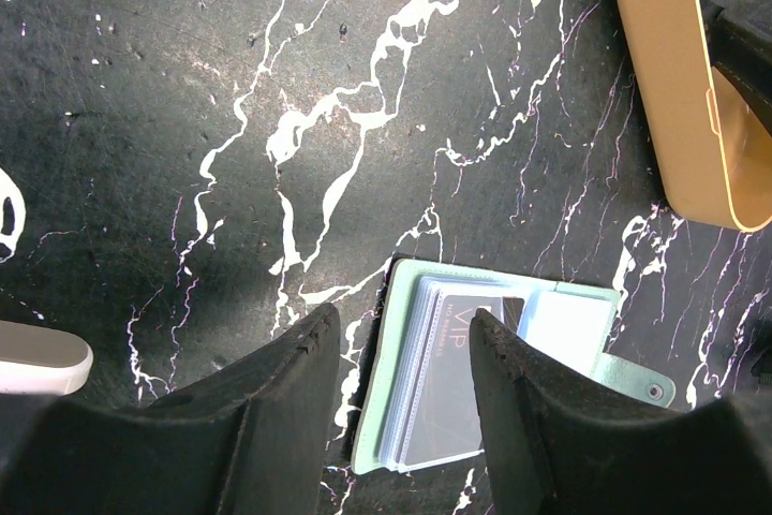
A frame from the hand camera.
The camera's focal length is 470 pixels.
Side offset from my fingertips to the dark grey VIP credit card @ (445, 424) in mm? Format: JSON Positive means left.
=> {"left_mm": -20}
